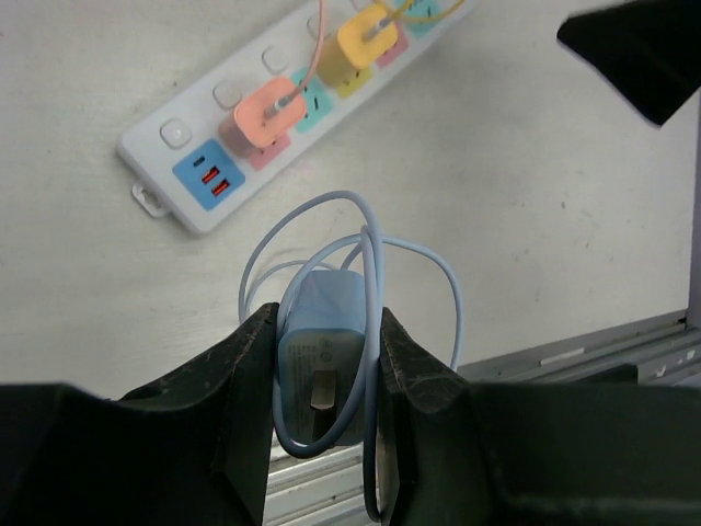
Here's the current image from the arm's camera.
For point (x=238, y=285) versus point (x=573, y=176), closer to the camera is point (x=238, y=285).
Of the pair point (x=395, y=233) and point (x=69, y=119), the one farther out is point (x=395, y=233).
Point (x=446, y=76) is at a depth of 38.3 cm.
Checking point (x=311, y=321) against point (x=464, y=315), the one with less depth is point (x=311, y=321).
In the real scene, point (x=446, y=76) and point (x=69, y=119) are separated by 29.9 cm, point to point.
